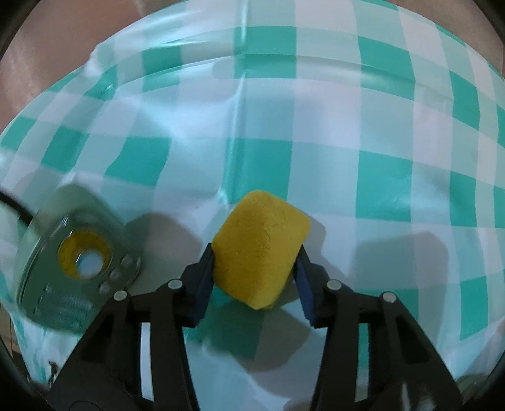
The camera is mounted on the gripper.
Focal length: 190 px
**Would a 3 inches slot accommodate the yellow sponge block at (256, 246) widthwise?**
Yes.

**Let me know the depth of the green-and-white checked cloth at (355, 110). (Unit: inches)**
5.2 inches.

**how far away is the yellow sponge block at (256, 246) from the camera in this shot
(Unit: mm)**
104 millimeters.

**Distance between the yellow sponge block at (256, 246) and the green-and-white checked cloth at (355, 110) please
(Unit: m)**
0.131 meters.

